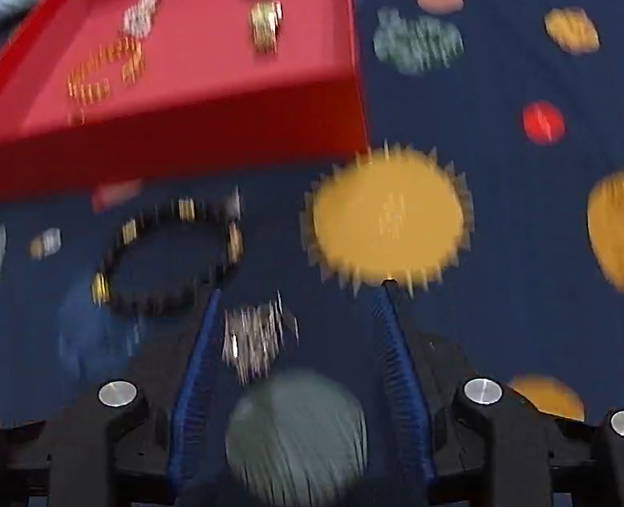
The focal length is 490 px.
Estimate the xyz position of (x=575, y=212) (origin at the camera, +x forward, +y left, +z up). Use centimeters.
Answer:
(18.4, -10.9, 1.4)

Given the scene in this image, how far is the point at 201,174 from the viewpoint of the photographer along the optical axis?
0.769ft

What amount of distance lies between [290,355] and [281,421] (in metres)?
0.025

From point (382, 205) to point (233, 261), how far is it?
6.7 centimetres

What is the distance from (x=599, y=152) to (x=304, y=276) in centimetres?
14.4

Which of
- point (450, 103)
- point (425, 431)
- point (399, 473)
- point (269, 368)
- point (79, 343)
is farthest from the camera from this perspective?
point (450, 103)

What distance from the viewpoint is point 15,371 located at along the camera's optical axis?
0.652 feet

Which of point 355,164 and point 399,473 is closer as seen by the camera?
point 399,473

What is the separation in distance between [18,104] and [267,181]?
0.210m

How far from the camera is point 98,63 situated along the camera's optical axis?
12.58 inches

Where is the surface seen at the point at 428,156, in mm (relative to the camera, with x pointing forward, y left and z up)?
(215, -52, 43)

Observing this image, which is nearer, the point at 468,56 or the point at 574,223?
the point at 574,223

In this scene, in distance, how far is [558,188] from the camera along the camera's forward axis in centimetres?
19.2

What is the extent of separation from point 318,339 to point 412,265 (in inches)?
1.79

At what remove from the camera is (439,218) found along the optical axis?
0.647ft

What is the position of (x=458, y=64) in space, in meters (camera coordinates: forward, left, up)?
(0.243, -0.079, 0.099)

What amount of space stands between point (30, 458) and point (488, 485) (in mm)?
71

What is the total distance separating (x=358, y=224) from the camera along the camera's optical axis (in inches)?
8.04

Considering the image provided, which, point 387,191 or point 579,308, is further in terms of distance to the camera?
point 387,191

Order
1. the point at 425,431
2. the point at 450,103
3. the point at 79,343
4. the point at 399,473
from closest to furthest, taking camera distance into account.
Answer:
the point at 425,431 < the point at 399,473 < the point at 79,343 < the point at 450,103

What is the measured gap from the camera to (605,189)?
18.6 cm

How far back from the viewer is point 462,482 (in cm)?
7.0

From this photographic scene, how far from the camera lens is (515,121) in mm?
215
